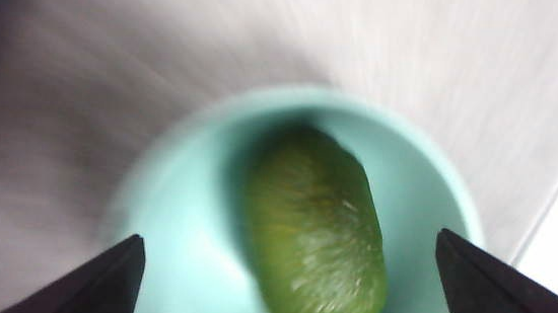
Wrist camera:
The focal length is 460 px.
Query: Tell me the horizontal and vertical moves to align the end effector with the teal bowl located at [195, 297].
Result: Left 42 millimeters / down 61 millimeters
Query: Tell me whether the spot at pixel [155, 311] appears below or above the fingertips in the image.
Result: Below
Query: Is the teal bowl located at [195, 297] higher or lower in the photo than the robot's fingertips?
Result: Lower
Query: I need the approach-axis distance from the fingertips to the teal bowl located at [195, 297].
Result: ~52 millimeters
